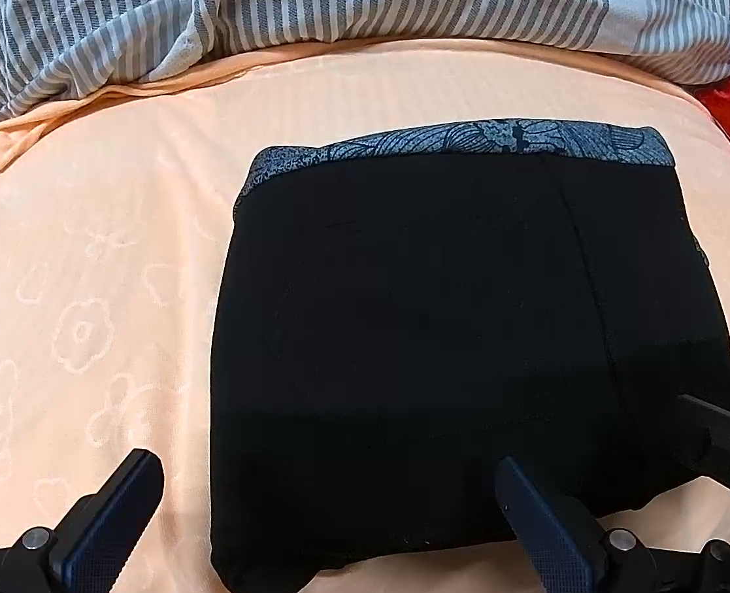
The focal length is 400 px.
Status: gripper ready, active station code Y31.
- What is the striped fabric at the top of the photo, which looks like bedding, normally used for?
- It is normally used for covering someone in bed to keep them warm.
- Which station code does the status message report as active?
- The active station code is Y31.
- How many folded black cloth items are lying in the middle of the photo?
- There is one folded black cloth item.
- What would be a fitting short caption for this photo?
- Gripper over folded black fabric
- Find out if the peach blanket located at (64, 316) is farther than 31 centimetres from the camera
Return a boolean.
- False
